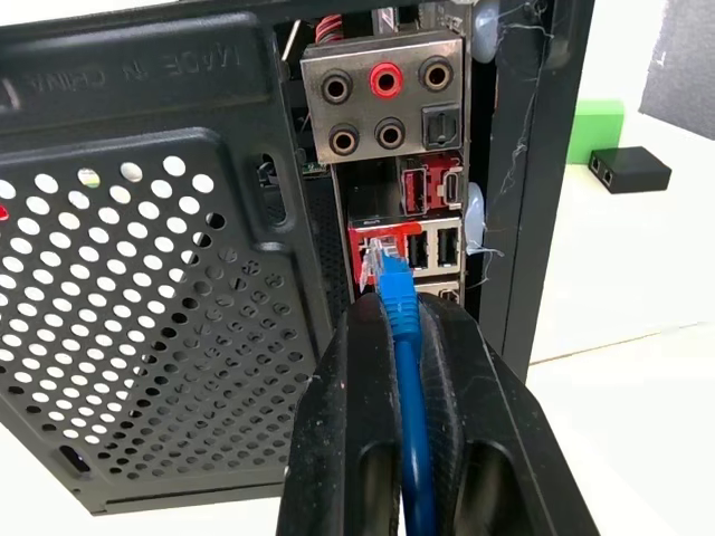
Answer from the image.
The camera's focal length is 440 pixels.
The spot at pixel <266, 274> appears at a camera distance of 12.9 cm.
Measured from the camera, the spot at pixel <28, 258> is 11.7 cm away.
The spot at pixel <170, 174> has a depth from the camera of 10.6 cm.
